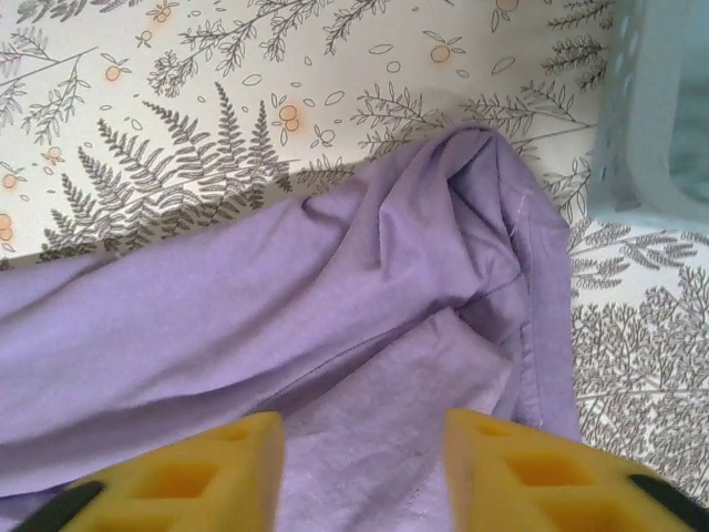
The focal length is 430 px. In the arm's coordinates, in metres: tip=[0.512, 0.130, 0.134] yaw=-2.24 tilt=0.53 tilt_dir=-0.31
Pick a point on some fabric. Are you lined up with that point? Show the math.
Fabric: pixel (366, 443)
Spot straight below the gripper: (403, 361)
Error right in the picture ≈ -0.018 m
Error up in the picture ≈ -0.036 m
Picture right, in the arm's axes = (cos(yaw), sin(yaw)) = (cos(-2.24), sin(-2.24)) = (-0.620, -0.784)
Picture up, in the arm's axes = (-sin(yaw), cos(yaw)) = (0.784, -0.620)
Move = error right × picture right + error up × picture up = -0.018 × (-0.620, -0.784) + (-0.036) × (0.784, -0.620) = (-0.017, 0.036) m
New position = tip + move = (0.512, 0.130) + (-0.017, 0.036) = (0.495, 0.166) m
Length of the move = √((-0.017)² + 0.036²) = 0.040 m
Lined up (within 0.02 m)? 0.040 ≥ 0.02, so no
